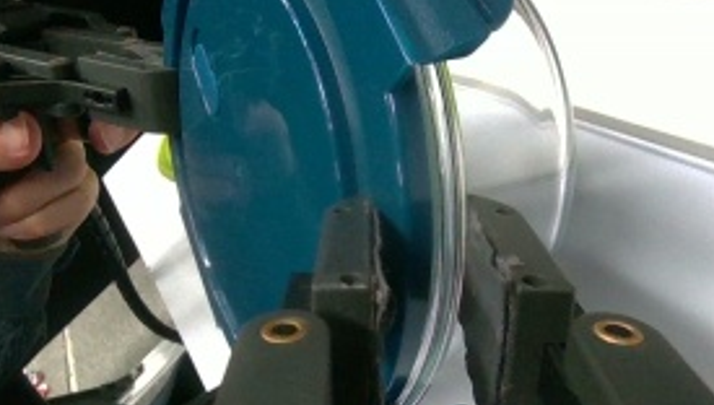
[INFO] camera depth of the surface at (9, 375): 32.5 centimeters
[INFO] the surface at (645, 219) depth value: 21.1 centimeters
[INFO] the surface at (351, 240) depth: 8.3 centimeters
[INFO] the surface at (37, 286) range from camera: 31.2 centimeters
